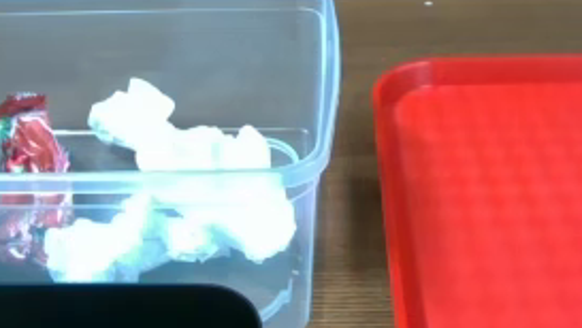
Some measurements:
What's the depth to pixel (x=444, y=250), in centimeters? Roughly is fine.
Looks like 34 centimeters.

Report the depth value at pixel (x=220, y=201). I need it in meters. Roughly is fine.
I'd estimate 0.25 meters.

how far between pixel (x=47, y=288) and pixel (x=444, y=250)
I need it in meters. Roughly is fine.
It's about 0.18 meters.

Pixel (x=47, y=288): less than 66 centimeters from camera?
yes

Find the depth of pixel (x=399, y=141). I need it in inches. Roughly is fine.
17 inches, roughly.

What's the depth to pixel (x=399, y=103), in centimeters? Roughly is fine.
Roughly 46 centimeters from the viewpoint.

